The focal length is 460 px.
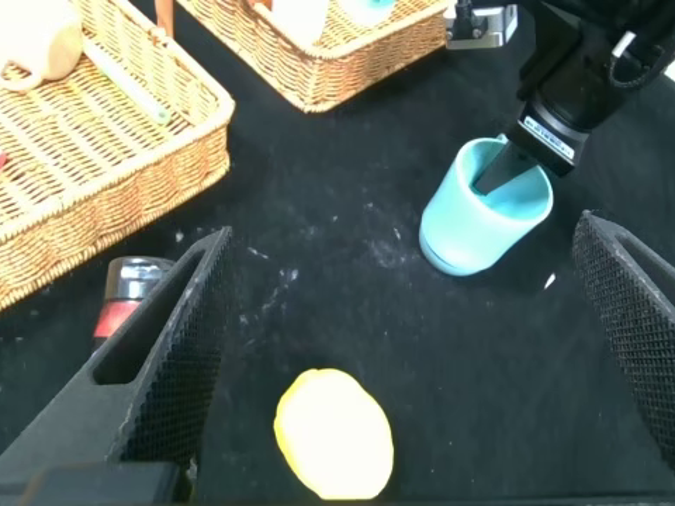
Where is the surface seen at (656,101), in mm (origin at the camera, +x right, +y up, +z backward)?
(445, 211, -599)

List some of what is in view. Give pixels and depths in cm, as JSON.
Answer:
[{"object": "yellow lemon", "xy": [333, 432], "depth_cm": 25.3}, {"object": "light blue cup", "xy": [483, 211], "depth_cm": 31.0}, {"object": "black tube", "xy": [125, 281], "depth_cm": 27.8}]

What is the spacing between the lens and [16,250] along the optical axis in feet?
0.906

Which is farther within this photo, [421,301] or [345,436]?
[421,301]

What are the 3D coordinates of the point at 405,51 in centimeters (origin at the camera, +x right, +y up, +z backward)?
(7.6, 22.4, -49.7)

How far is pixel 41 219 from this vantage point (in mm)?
271

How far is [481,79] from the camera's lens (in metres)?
0.542

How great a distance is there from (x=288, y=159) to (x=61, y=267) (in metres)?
0.196

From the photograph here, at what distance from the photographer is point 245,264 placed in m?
0.353

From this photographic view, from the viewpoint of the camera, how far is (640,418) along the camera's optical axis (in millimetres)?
350

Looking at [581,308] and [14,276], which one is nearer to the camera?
[14,276]

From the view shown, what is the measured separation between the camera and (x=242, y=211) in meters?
0.376

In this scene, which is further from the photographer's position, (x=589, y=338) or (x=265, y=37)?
(x=265, y=37)

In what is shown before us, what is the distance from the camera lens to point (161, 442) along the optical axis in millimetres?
80

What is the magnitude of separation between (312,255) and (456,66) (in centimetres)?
33.3

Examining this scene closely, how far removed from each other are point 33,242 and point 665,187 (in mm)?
619

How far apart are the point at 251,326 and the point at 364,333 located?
84 millimetres

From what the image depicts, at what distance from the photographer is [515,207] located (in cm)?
35.0
